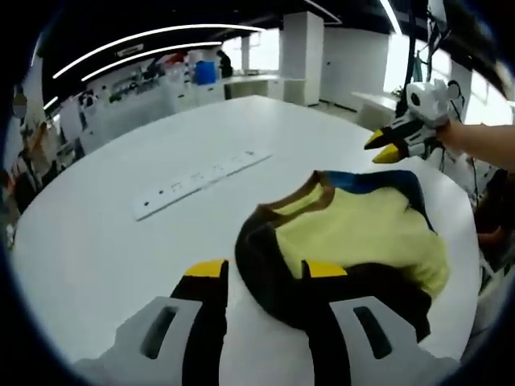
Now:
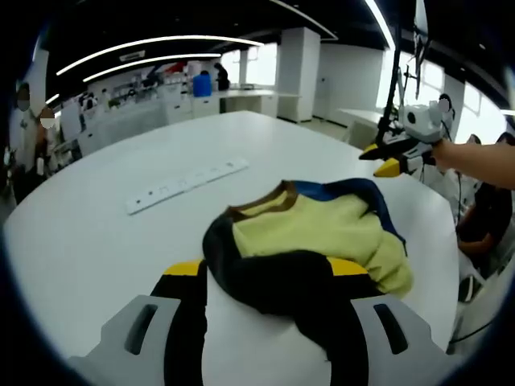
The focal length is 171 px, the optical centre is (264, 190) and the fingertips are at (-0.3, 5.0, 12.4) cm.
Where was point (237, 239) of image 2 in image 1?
[281, 245]
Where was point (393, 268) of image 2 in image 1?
[437, 266]
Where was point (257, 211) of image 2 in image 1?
[293, 210]
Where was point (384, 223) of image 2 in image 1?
[425, 217]
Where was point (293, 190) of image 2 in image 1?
[328, 183]
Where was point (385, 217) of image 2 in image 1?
[422, 210]
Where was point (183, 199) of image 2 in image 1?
[200, 196]
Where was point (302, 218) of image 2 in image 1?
[343, 215]
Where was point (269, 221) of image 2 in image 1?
[310, 222]
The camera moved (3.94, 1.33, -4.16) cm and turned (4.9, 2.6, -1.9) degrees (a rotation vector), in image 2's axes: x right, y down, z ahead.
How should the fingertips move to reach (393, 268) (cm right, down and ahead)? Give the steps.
Same point in image 1: (437, 266)
Lens distortion: too large to triangulate
Depth ≈ 14.6 cm
Right of the camera ≈ 15.5 cm
Down from the camera ≈ 9.4 cm
Offset = (right, down, depth) - fingertips = (15.5, 9.4, 14.6) - (-0.3, 5.0, 12.4) = (15.8, 4.4, 2.2) cm
Is that point where the fingertips would close? no
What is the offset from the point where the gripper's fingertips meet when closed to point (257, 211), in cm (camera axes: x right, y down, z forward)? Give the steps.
Same point in image 1: (293, 210)
Lens distortion: small
Corrected for the turn = (293, 210) rotated by (-4.9, -2.6, 1.9) degrees = (284, 226)
Disparity in x = 284 - 257 = 27 px
Pixels from centre = 284 - 264 = 20 px
Depth = (focal length × move right - pixels from centre × move ahead) / disparity = (171 × 3.94 - 20 × (-4.16)) / 27 = (673.74 - (-83.2)) / 27 = 756.94 / 27 = 28.0 cm
Right of the camera = (x - centre x) × depth / focal length = (257 - 264) × 28.0 / 171 = -1.1 cm
Down from the camera = (y - centre y) × depth / focal length = (211 - 190) × 28.0 / 171 = 3.4 cm
Offset = (right, down, depth) - fingertips = (-1.1, 3.4, 28.0) - (-0.3, 5.0, 12.4) = (-0.8, -1.6, 15.6) cm
Is that point where the fingertips would close? no
